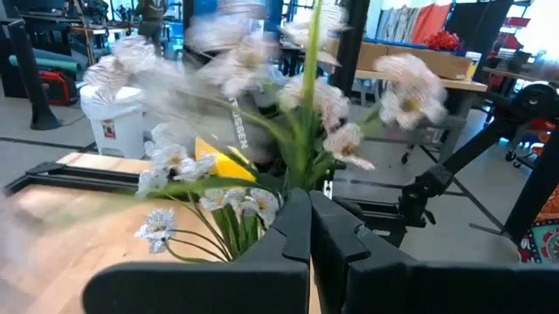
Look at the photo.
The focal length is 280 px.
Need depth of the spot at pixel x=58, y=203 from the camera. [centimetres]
~67.1 cm

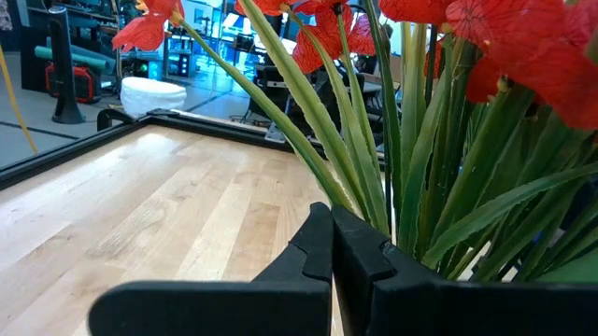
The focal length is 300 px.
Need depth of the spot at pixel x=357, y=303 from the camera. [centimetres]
~7.3 cm

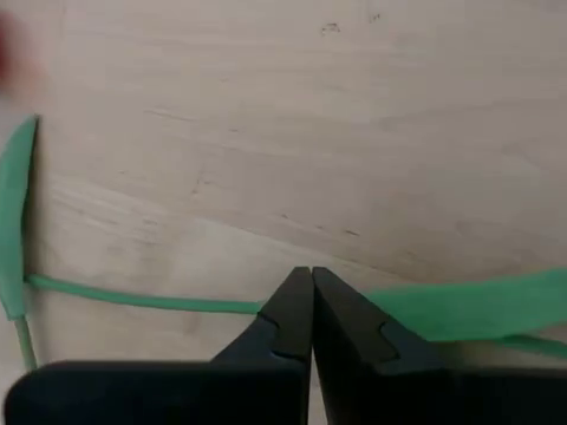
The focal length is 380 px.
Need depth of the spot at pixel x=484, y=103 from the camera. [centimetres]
~11.9 cm

